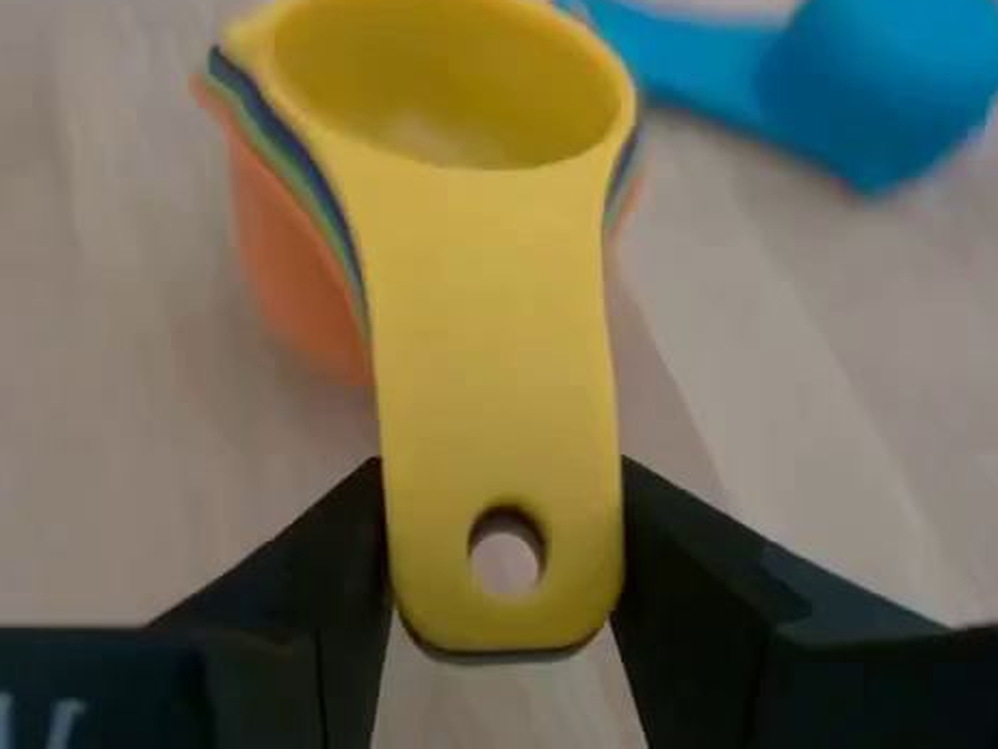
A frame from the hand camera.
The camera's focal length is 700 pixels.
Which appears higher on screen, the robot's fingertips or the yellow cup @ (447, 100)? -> The yellow cup @ (447, 100).
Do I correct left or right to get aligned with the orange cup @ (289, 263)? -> Left.
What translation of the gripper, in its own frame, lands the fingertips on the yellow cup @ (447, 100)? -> Left 0.5 centimetres, then up 5.6 centimetres, then forward 5.4 centimetres.
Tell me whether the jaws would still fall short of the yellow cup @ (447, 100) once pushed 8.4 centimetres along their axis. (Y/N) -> N
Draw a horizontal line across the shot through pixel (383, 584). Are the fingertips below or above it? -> Above.
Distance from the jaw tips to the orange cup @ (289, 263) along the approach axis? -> Approximately 5.2 centimetres.
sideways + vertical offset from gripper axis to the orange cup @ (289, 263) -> Left 3.8 centimetres, then up 2.3 centimetres.
